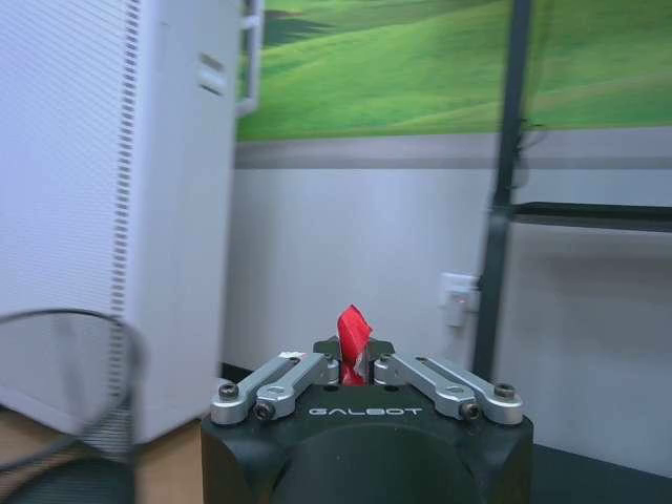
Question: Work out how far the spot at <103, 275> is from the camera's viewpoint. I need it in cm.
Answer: Maybe 78.9 centimetres.

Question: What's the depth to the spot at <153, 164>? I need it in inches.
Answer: Approximately 31.2 inches.

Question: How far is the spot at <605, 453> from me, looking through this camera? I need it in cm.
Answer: The depth is 88.0 centimetres.

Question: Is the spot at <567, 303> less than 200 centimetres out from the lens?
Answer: yes

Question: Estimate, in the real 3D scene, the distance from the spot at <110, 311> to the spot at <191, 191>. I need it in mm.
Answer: My estimate is 294 millimetres.

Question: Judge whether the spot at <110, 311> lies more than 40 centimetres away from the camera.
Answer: yes

